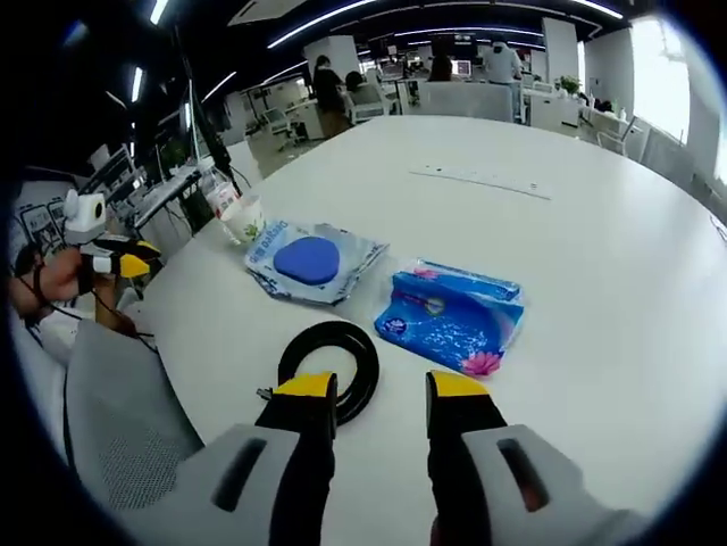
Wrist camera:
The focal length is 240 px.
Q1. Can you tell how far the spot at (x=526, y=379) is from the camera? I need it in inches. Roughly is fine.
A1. 6 inches

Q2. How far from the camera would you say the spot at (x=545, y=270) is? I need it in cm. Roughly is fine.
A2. 24 centimetres

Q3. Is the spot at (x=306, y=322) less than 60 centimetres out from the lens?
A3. yes

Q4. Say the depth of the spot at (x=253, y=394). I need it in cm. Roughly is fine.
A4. 20 centimetres

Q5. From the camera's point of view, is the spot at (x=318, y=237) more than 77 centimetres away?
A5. no

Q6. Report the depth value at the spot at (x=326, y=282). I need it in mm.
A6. 287 millimetres

